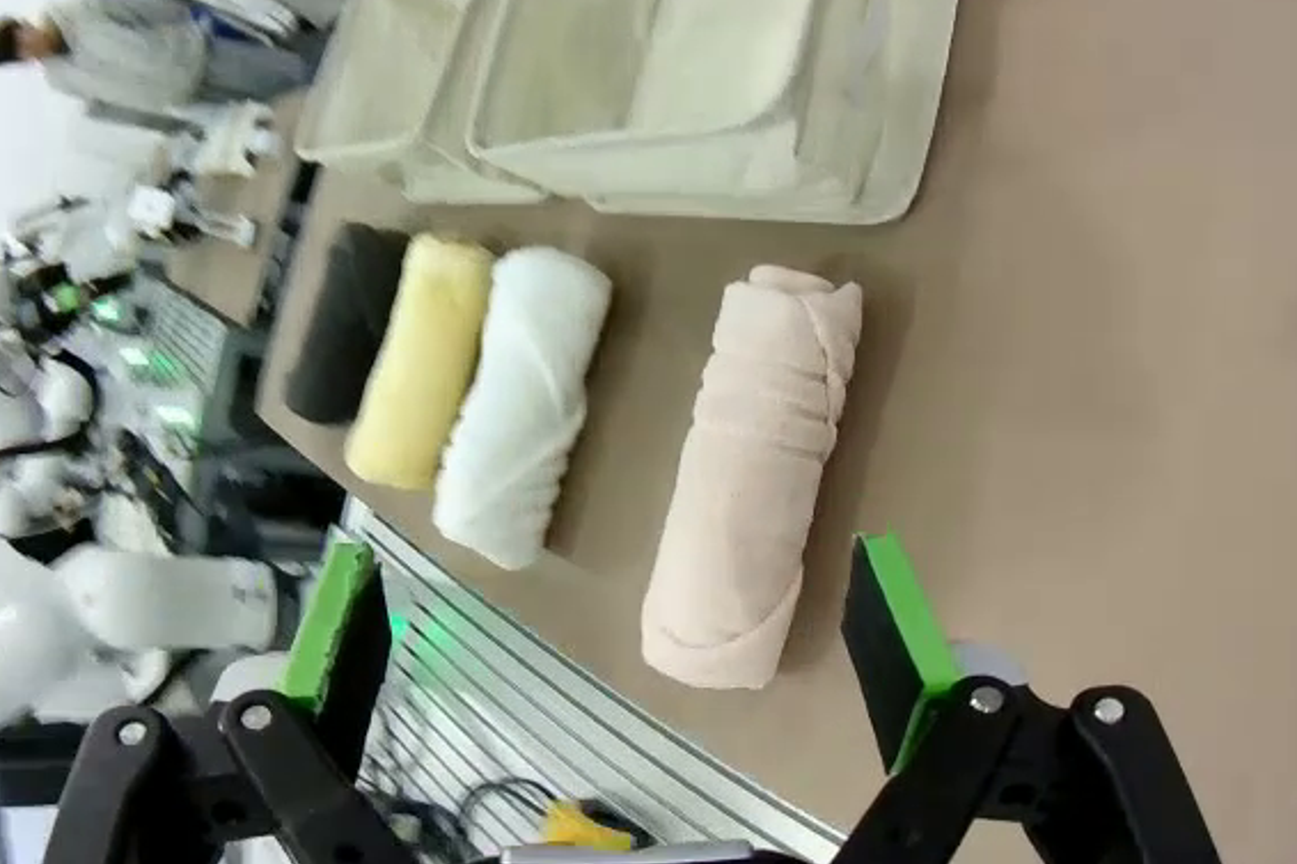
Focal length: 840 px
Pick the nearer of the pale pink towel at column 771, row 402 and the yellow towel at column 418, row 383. the pale pink towel
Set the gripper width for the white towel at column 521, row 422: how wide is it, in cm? approximately 7.6 centimetres
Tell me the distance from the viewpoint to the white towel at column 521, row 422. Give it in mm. approximately 539 millimetres
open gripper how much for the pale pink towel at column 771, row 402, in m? approximately 0.069 metres
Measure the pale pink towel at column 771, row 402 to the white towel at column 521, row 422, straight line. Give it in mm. approximately 198 millimetres
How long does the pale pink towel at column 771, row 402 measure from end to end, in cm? approximately 21.2 centimetres
